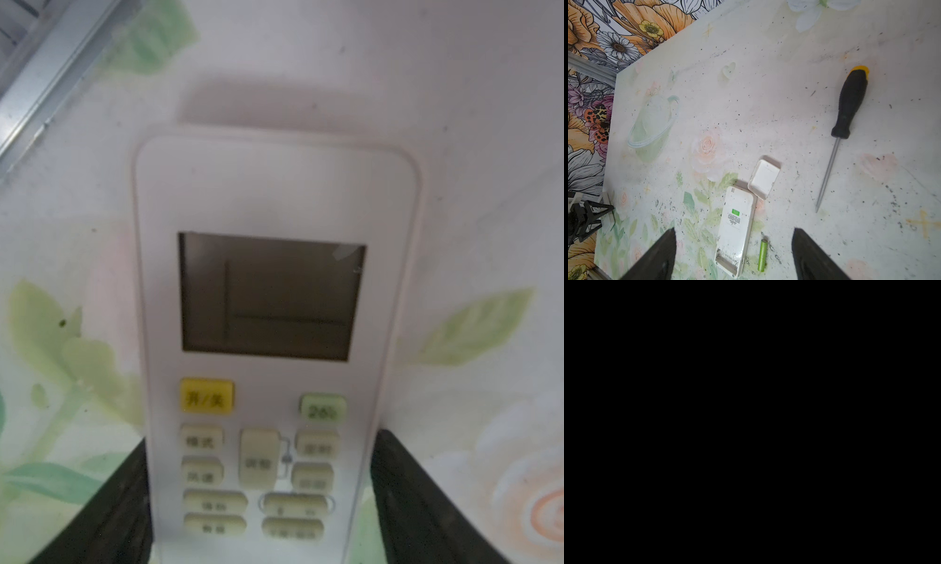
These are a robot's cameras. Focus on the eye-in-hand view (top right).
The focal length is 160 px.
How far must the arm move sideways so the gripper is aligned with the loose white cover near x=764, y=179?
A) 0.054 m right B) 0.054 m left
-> A) 0.054 m right
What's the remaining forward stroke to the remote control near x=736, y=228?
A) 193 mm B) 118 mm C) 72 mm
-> B) 118 mm
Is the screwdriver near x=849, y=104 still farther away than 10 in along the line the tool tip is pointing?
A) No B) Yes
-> A) No
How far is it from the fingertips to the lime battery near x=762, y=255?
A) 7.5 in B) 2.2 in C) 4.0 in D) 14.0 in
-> A) 7.5 in
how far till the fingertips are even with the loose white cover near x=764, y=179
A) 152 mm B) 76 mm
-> A) 152 mm
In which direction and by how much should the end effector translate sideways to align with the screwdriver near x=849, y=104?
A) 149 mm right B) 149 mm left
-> A) 149 mm right
